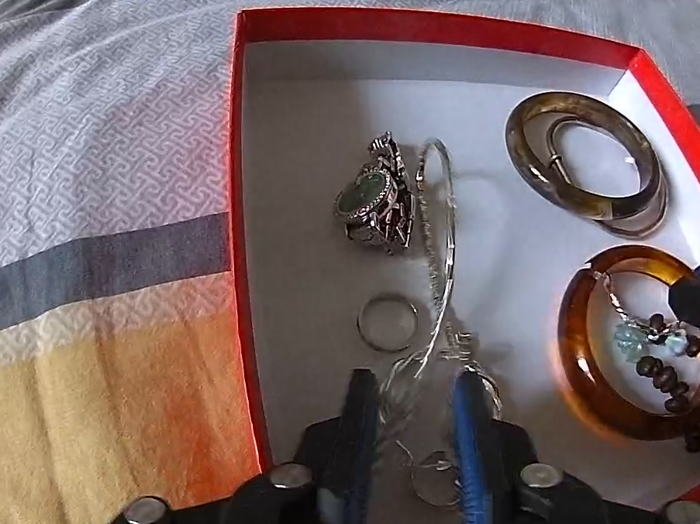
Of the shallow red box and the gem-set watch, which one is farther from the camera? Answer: the gem-set watch
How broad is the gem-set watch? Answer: around 0.026 m
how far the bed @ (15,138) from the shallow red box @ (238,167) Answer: around 0.128 m
